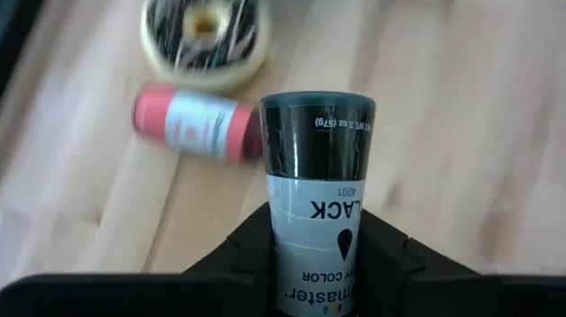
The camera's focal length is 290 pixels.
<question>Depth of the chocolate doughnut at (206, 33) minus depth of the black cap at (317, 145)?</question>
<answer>around 11.0 cm</answer>
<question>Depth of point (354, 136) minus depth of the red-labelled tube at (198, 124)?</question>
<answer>around -9.4 cm</answer>
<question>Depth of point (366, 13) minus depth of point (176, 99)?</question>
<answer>around 3.9 cm</answer>
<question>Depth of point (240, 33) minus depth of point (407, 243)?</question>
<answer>around 10.4 cm</answer>
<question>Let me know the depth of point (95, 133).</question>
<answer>around 19.9 cm</answer>
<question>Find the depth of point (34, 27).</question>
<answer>around 20.9 cm</answer>
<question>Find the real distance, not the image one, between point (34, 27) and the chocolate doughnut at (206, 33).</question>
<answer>around 13.7 cm</answer>
